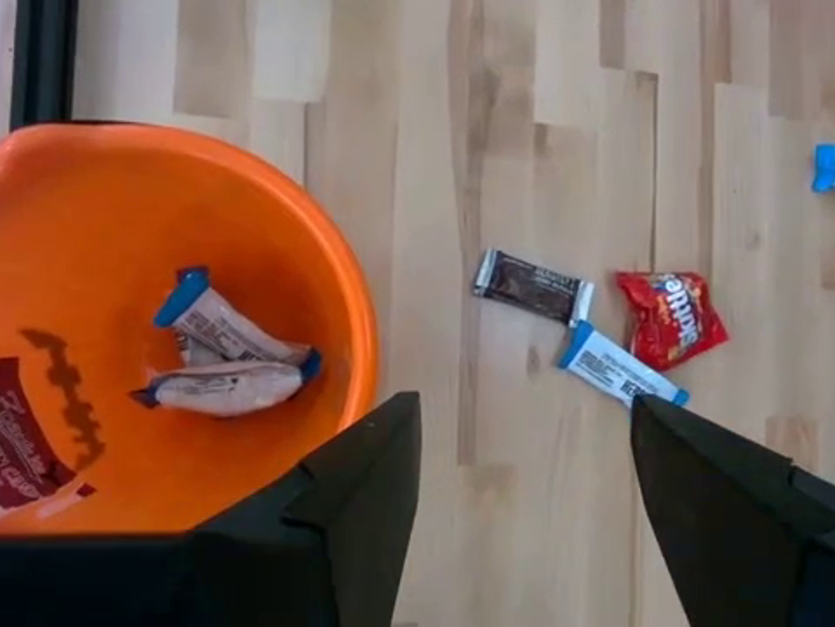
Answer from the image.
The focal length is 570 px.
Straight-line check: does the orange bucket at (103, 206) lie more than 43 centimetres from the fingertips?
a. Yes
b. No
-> b
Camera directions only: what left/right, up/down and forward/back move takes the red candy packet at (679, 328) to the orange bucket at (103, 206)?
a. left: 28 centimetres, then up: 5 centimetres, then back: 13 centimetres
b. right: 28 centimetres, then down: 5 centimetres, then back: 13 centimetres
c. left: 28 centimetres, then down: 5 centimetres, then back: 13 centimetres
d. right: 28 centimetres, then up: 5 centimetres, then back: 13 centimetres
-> a
